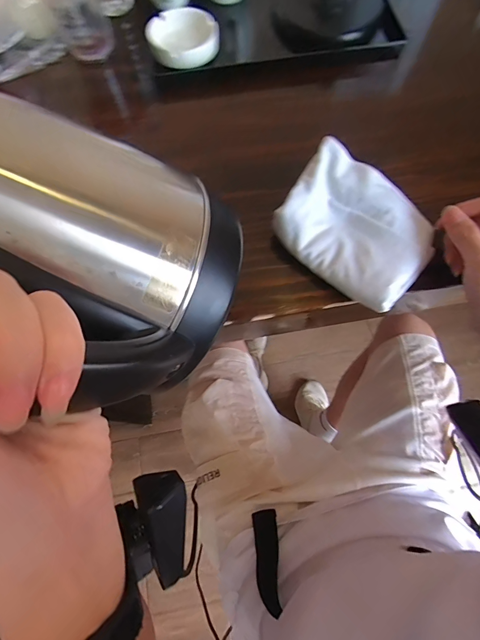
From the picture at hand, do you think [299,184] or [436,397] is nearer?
[299,184]

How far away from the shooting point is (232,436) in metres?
0.501

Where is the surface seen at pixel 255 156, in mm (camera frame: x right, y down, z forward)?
(19, -202, 417)

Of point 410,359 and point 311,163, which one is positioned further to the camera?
point 410,359

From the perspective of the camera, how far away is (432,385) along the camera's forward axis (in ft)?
1.839

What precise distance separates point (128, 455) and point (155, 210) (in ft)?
3.169

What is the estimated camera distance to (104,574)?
6.41 inches

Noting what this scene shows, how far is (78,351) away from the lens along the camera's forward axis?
0.111m

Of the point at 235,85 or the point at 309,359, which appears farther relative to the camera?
the point at 309,359

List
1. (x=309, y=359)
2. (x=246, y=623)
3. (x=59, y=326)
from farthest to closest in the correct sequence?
(x=309, y=359) → (x=246, y=623) → (x=59, y=326)

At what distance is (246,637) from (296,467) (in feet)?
0.662

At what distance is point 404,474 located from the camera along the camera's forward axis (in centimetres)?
47.7

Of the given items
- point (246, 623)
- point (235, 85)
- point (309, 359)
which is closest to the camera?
point (246, 623)

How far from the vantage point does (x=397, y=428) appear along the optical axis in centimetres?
53.1

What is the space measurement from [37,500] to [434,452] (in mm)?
551

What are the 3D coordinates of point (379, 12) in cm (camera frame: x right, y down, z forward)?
(19.0, -41.8, 45.9)

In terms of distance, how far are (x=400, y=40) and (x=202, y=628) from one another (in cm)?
129.9

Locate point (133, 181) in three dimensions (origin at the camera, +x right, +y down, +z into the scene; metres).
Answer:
(-0.058, -0.075, 0.184)

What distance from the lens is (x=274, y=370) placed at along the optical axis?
1107mm

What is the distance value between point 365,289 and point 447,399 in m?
0.362

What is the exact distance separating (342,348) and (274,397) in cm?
27.9

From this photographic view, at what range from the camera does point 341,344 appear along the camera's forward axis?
3.643ft

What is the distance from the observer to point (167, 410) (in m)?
1.045
